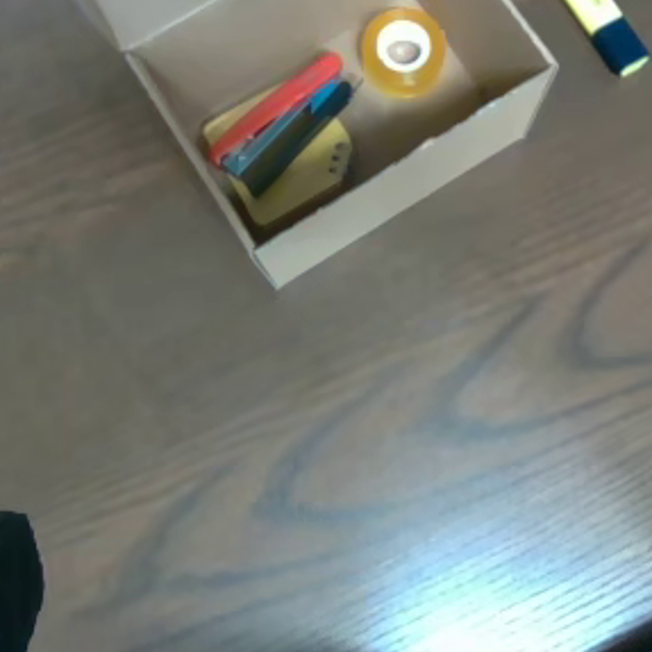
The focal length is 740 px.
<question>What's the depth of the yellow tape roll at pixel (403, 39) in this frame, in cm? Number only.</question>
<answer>48.6</answer>
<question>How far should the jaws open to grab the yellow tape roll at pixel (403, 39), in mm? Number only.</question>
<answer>57</answer>
